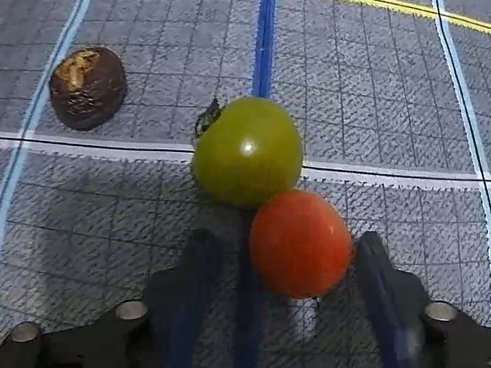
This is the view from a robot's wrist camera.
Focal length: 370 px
Seen in the photo, is the red tomato at 301,244 positioned left or right of the dark brown fruit at 89,86?
right
To get to the dark brown fruit at 89,86, does the red tomato at 301,244 need to travel up or down in the frame?
up
Does the red tomato at 301,244 measure more than 1 centimeter in width?
yes
